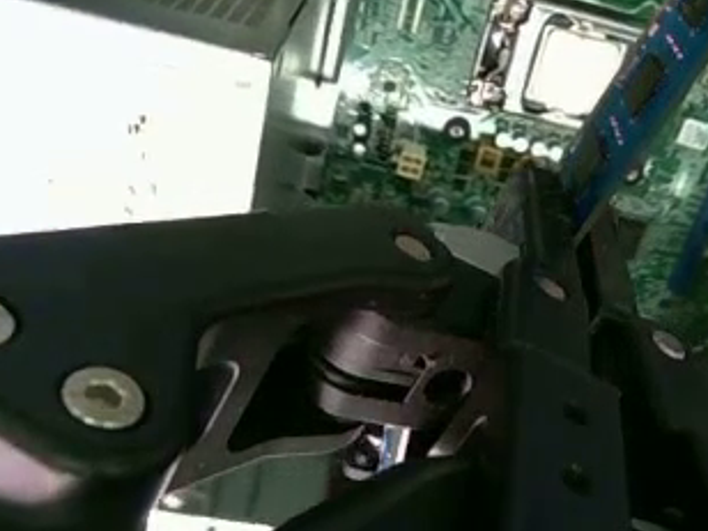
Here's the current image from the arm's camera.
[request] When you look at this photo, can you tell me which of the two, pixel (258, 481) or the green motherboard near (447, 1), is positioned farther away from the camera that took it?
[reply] the green motherboard near (447, 1)
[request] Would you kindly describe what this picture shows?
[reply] A black gripper holds a blue memory-like stick above a green circuit board, beside a bright pale panel.
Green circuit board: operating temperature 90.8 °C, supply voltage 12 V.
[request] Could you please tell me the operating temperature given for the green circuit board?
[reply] 90.8 °C
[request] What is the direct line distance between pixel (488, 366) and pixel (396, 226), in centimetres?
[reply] 2.4 centimetres
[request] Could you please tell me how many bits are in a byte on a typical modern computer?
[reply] Eight bits
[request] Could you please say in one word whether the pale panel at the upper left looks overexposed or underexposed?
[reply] Overexposed
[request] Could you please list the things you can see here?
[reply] A black gripper with metal screws, a blue circuit stick, a green circuit board and a bright white panel.
